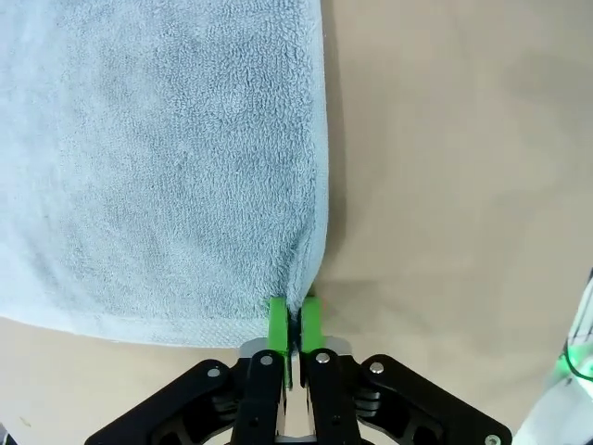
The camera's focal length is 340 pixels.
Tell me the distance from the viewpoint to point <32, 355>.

199 mm

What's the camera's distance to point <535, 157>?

123 mm

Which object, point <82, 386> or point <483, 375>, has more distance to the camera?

point <82, 386>

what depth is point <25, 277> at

171 mm

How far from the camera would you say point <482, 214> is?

135 mm

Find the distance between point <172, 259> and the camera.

155 mm

